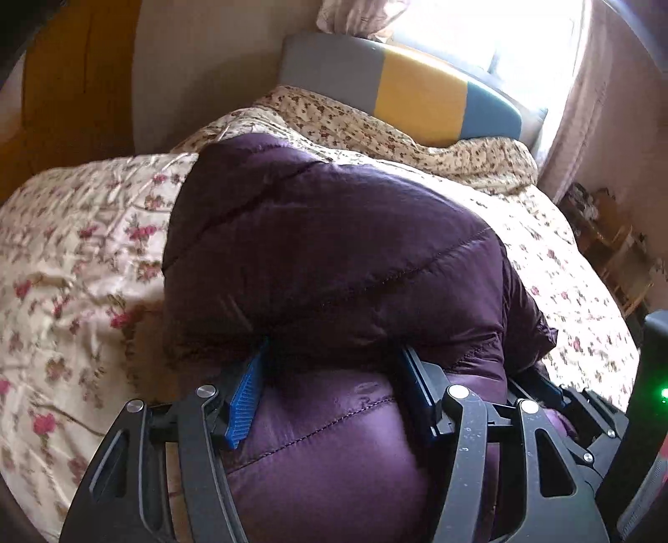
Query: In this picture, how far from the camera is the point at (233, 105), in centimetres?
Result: 101.8 centimetres
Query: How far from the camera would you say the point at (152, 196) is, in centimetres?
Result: 23.9 centimetres
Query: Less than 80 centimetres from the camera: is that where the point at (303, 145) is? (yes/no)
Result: yes
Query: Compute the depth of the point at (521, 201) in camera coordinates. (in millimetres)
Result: 879 millimetres
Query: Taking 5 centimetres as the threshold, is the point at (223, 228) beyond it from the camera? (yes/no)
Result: yes
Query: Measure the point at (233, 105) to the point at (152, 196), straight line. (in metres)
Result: 1.141 metres
